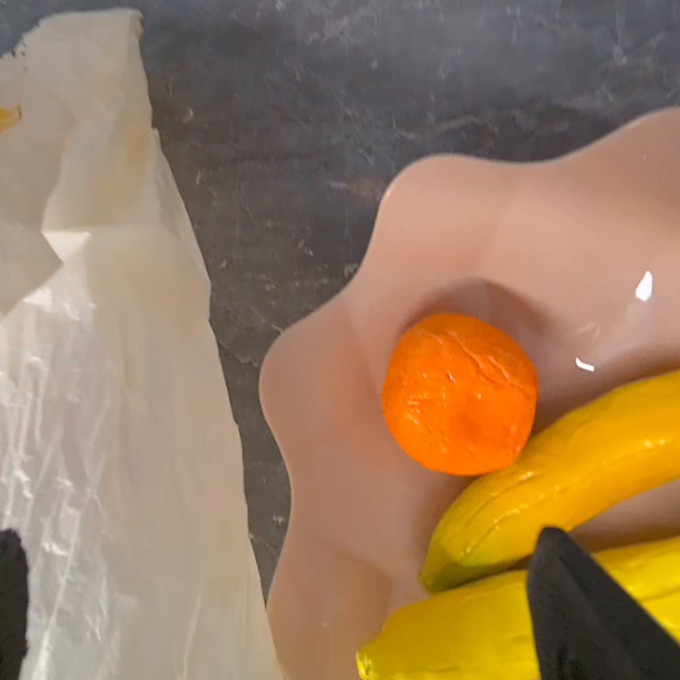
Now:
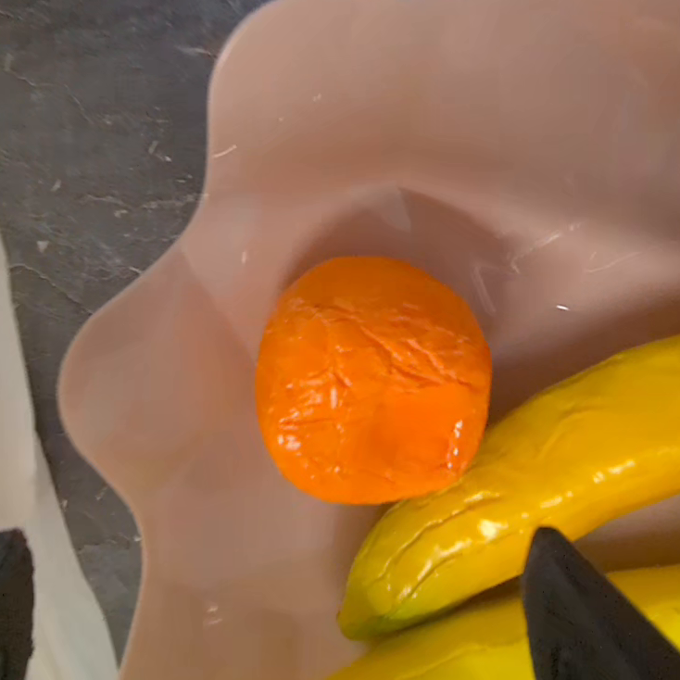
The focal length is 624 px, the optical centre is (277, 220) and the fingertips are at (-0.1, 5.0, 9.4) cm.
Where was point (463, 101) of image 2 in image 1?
[525, 227]
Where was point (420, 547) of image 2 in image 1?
[485, 511]
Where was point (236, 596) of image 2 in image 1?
[350, 548]
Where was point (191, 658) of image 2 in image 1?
[319, 587]
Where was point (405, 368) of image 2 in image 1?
[487, 374]
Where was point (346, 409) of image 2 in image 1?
[449, 396]
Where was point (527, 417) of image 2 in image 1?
[559, 426]
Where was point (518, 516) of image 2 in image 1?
[552, 488]
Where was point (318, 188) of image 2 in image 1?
[432, 272]
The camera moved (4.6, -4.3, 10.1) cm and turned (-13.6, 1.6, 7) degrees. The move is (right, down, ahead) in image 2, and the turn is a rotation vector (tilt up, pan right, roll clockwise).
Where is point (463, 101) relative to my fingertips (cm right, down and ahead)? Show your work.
Match in image 1: (525, 227)
Lens distortion: small, but non-square pixels can throw off triangulation
Depth by eye ≈ 14.6 cm
Right of the camera ≈ 4.4 cm
Down from the camera ≈ -2.6 cm
From the fingertips = (right, down, depth) − fingertips = (4.4, -2.6, 14.6) − (-0.1, 5.0, 9.4) = (4.5, -7.6, 5.2) cm
Between the fingers? no
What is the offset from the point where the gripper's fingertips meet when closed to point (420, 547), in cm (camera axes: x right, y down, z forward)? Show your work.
Match in image 1: (485, 511)
Lens distortion: small
Corrected for the turn = (485, 511) rotated by (13.6, -1.6, -7) degrees = (474, 321)
Parallax in y = 321 − 547 = -226 px
Pixels from centre = 321 − 220 = 101 px
Depth = (focal length × move down − pixels from centre × move ahead) / parallax = (624 × (-4.3) − 101 × 10.1) / (-226) = (-2683.2 − 1020.1) / (-226) = -3703.3 / (-226) = 16.4 cm
Right of the camera ≈ 3.8 cm
Down from the camera ≈ 8.1 cm
From the fingertips = (right, down, depth) − fingertips = (3.8, 8.1, 16.4) − (-0.1, 5.0, 9.4) = (3.9, 3.1, 7.0) cm
Between the fingers? no
